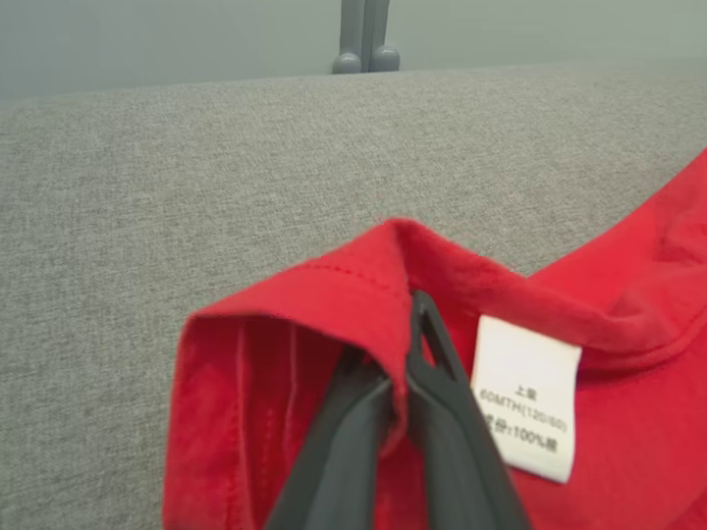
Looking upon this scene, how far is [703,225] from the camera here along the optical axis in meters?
0.19

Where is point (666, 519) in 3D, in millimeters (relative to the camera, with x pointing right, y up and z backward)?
(83, -67, -116)

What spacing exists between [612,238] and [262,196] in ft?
0.48

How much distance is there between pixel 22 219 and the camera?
0.18 metres

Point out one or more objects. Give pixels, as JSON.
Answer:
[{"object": "hem", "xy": [305, 296]}]

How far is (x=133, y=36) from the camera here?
1.568 ft

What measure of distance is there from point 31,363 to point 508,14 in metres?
0.68

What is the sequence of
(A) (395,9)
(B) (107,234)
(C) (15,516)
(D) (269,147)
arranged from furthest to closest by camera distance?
(A) (395,9) > (D) (269,147) > (B) (107,234) > (C) (15,516)

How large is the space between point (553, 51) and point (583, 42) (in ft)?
0.17

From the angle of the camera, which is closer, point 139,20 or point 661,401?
point 661,401

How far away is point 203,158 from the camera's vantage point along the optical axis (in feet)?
0.70

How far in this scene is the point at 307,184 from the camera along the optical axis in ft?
0.68

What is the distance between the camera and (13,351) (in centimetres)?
14.2

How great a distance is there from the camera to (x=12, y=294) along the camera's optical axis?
0.509 ft

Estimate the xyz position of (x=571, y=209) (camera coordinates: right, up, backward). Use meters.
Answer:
(0.099, 0.025, -0.210)

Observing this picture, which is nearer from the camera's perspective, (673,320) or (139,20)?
(673,320)

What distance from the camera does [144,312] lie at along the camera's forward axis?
0.16 m

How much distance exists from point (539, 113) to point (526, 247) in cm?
12.0
